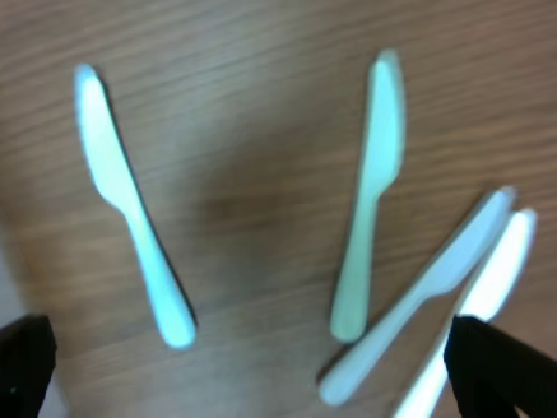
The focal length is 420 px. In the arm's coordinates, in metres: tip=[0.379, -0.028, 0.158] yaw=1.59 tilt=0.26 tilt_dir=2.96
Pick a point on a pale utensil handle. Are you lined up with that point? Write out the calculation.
Pale utensil handle: pixel (168, 305)
Where the gripper would land: (231, 195)
Gap right in the picture ≈ -0.041 m
Gap up in the picture ≈ -0.073 m
Picture right, in the arm's axes = (cos(yaw), sin(yaw)) = (cos(1.59), sin(1.59)) = (-0.019, 1.000)
Picture up, in the arm's axes = (-sin(yaw), cos(yaw)) = (-1.000, -0.019)
Move = gap right × picture right + gap up × picture up = -0.041 × (-0.019, 1.000) + (-0.073) × (-1.000, -0.019) = (0.074, -0.040) m
New position = tip + move = (0.379, -0.028) + (0.074, -0.040) = (0.453, -0.068) m
Length of the move = √(0.074² + (-0.040)²) = 0.084 m
Lined up (within 0.02 m)? 0.084 ≥ 0.02, so no
